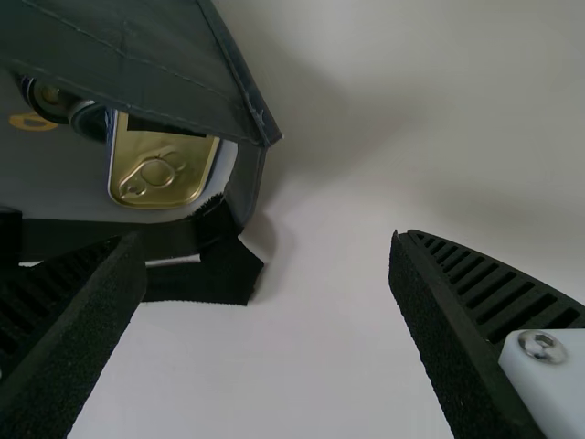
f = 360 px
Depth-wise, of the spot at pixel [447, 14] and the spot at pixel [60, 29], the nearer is the spot at pixel [60, 29].
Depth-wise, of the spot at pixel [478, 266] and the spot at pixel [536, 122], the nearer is the spot at pixel [478, 266].
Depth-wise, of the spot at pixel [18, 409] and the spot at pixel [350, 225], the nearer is the spot at pixel [18, 409].
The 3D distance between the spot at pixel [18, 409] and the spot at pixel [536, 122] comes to 7.8 in.
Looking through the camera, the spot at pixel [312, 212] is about 8.0 in away.
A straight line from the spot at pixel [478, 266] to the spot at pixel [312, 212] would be 4.7 in long.
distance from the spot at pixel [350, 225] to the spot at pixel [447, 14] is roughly 4.7 in
